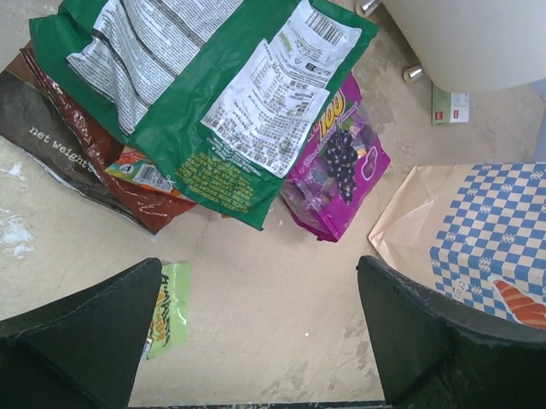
Range to the dark brown chips bag @ (51, 145) in inches? Answer in JSON. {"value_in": 10.4}
What is the Euclidean distance between the dark brown chips bag @ (51, 145) and point (341, 27) in inches? Answer in JSON. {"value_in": 10.7}
Range to point (327, 61) in inches? Answer in JSON. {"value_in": 11.5}
What's the range from the camera to point (88, 68) in inches? Answer in JSON. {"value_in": 7.5}
